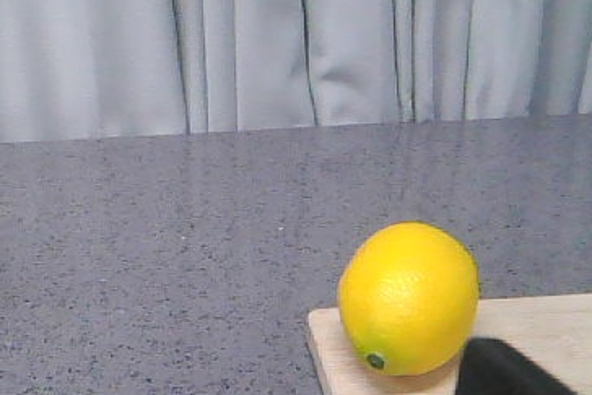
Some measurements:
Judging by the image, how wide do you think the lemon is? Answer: Looks like 6.8 cm.
